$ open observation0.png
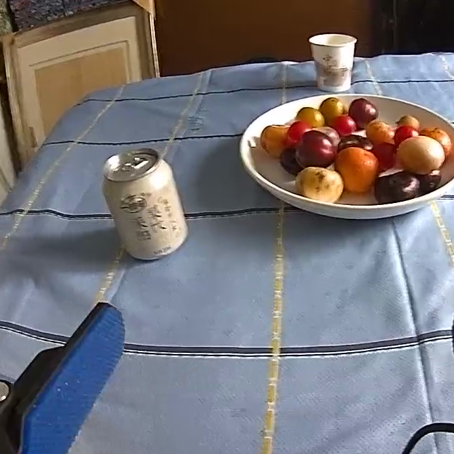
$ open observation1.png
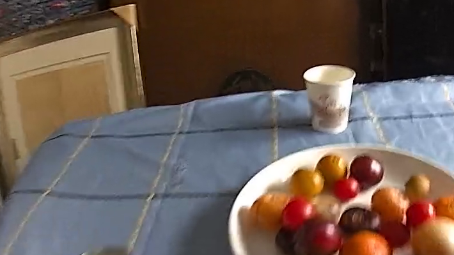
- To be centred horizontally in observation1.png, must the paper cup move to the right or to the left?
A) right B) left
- B
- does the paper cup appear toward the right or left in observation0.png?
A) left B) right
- B
